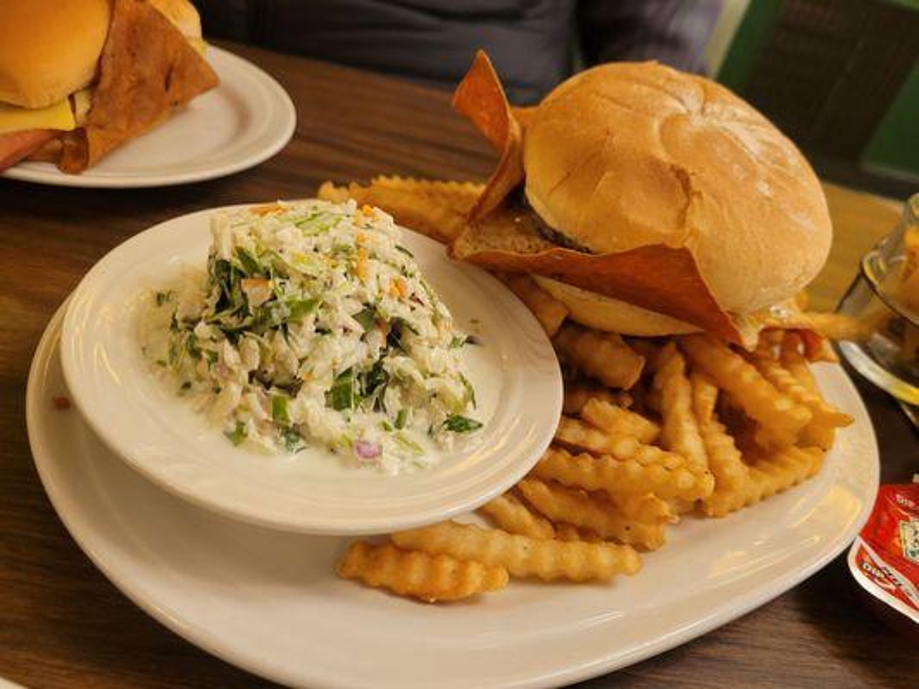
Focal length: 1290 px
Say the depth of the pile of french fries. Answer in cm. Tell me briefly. Around 44.4 cm.
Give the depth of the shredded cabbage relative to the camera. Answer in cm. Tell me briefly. It's 39.1 cm away.
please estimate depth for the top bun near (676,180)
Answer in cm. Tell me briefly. Roughly 47.1 cm.
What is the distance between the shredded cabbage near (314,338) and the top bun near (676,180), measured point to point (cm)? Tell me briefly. They're about 15.8 cm apart.
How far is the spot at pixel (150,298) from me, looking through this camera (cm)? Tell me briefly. 42.0 cm.
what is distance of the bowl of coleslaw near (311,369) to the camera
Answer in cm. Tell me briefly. 38.9 cm.
